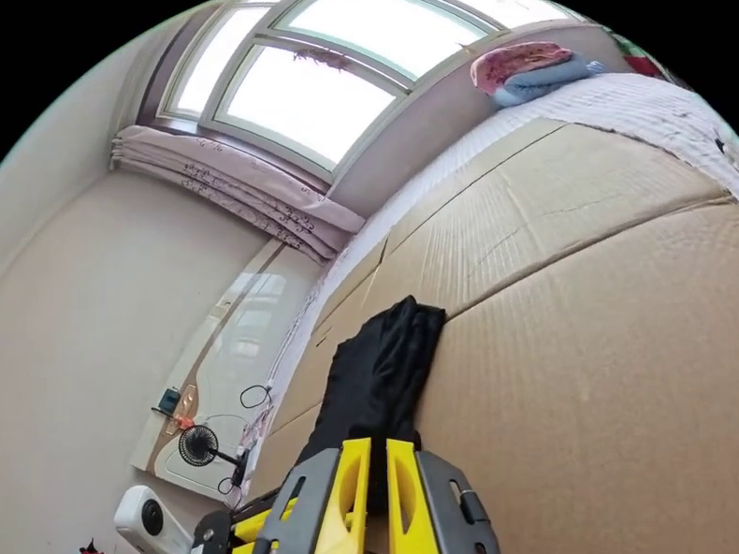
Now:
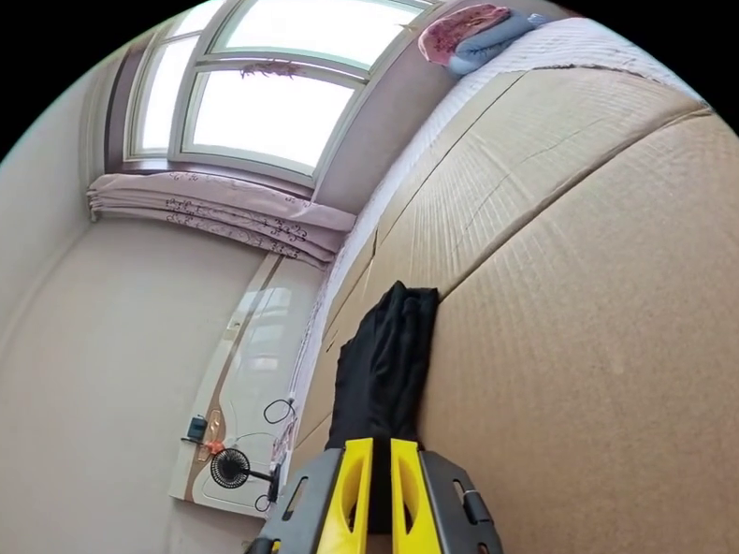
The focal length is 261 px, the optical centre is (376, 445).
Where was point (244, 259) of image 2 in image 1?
[247, 239]
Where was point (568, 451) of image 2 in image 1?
[541, 453]
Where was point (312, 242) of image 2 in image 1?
[317, 237]
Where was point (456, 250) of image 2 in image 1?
[468, 279]
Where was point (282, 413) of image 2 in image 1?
[258, 399]
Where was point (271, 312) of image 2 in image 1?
[263, 297]
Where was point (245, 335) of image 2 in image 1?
[233, 316]
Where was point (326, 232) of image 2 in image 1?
[332, 229]
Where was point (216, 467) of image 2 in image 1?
[184, 442]
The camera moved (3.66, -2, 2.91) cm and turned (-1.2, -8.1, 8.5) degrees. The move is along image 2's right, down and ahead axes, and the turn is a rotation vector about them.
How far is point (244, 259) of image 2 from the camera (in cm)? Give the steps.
Match in image 1: (247, 239)
Lens distortion: too large to triangulate
Depth ≈ 187.6 cm
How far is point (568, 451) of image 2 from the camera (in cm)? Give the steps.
Match in image 1: (541, 453)
Lens distortion: too large to triangulate
Depth ≈ 11.9 cm
